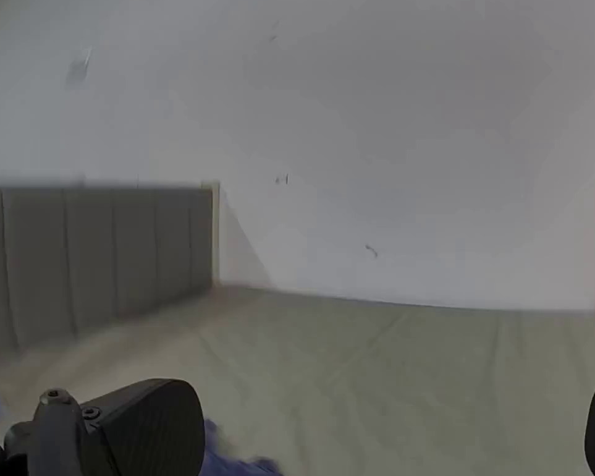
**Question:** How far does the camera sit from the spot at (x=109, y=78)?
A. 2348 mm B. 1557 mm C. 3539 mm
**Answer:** B

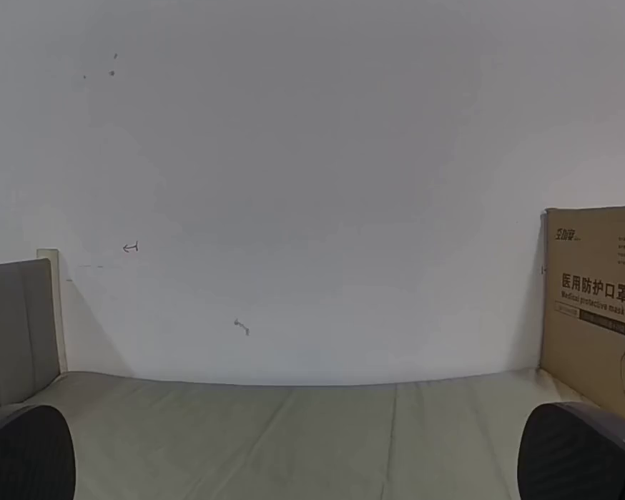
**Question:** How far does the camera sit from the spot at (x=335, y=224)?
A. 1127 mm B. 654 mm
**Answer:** A

